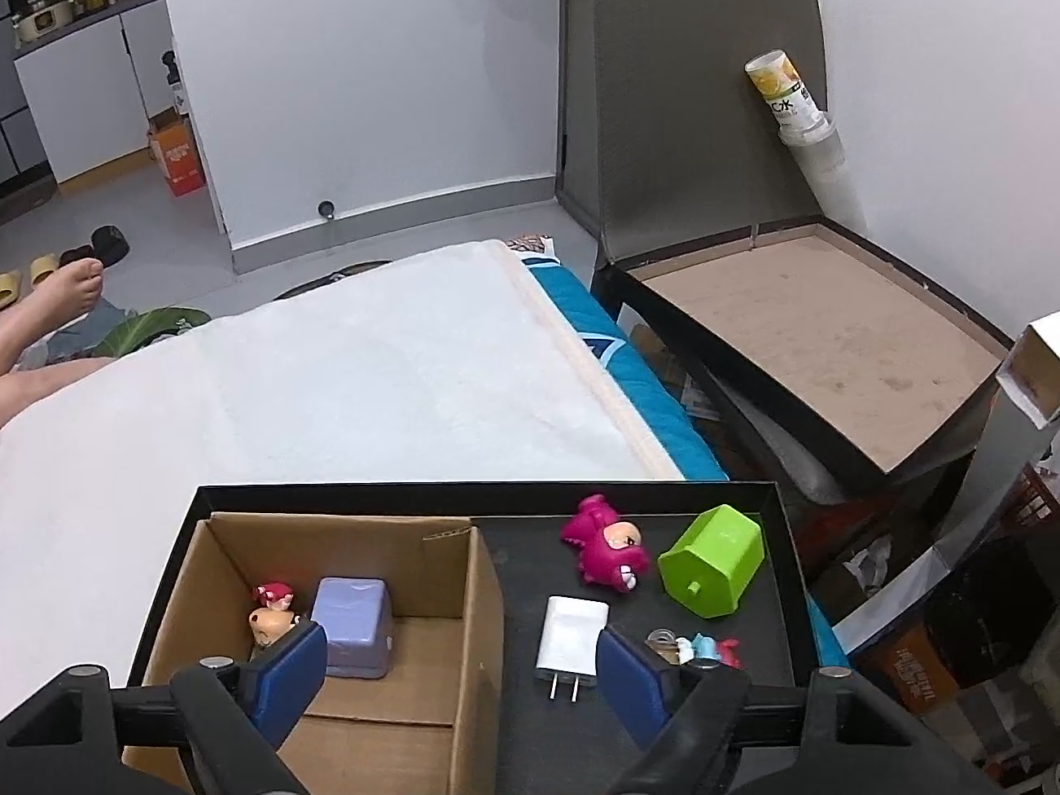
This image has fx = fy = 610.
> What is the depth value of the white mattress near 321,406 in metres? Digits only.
0.492
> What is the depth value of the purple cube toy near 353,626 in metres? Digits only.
0.317
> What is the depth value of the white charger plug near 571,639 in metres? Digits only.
0.336
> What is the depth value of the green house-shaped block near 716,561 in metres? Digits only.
0.322
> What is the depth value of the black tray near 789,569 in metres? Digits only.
0.345
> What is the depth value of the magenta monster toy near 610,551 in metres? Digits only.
0.352
